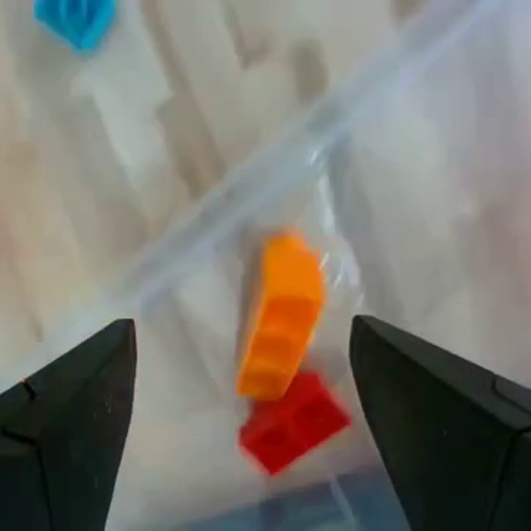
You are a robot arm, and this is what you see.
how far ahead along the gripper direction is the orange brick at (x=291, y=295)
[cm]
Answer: 12
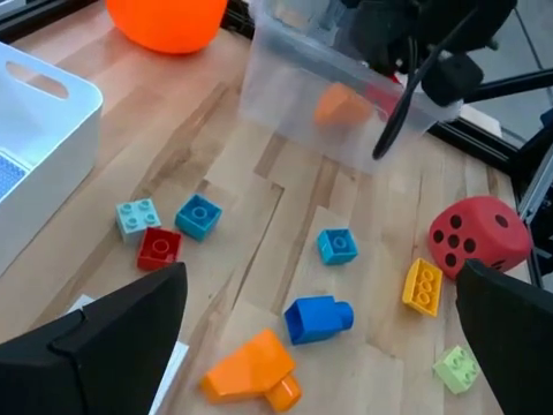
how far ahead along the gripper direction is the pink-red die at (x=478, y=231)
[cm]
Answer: 28
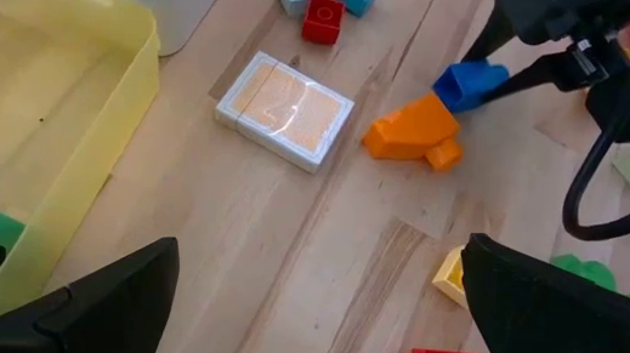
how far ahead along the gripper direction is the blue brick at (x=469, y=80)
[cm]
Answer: 24
